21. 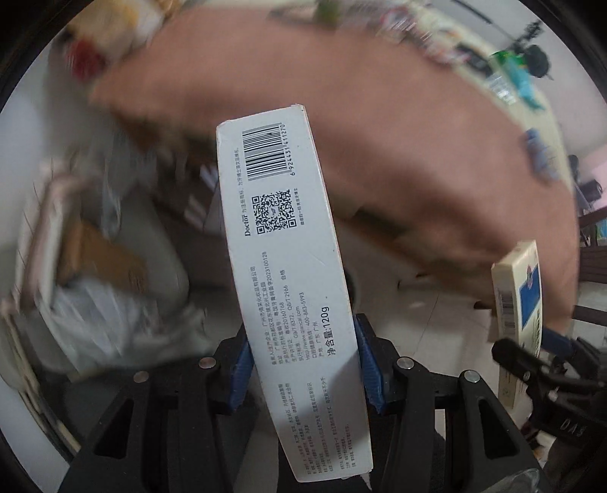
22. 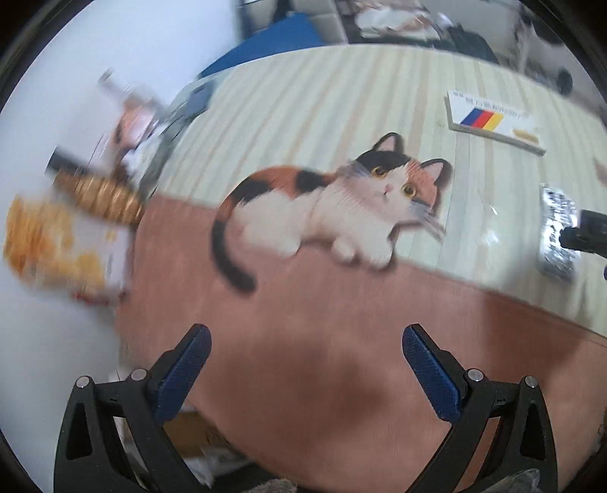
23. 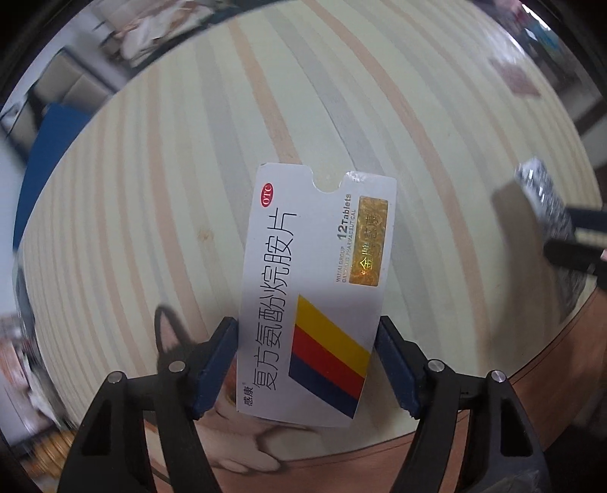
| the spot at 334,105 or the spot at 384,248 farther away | The spot at 334,105 |
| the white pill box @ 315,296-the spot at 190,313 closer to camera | The white pill box @ 315,296 |
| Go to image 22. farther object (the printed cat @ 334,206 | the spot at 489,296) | The printed cat @ 334,206 |
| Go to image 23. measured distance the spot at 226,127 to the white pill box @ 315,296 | 16.8 centimeters |
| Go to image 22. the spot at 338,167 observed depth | 25.8 centimeters |
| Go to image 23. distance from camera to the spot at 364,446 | 16.2 centimeters |
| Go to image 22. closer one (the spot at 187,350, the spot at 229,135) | The spot at 187,350 |
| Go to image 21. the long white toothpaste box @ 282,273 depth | 9.3 centimeters |
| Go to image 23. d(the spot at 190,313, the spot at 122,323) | 10.4 centimeters |
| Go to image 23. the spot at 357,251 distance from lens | 15.1 centimeters |
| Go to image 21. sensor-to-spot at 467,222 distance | 21.0 centimeters |
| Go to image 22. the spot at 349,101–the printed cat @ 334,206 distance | 17.5 centimeters |
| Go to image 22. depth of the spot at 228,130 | 36.3 centimeters |
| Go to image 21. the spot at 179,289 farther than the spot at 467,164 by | 25.4 centimeters |
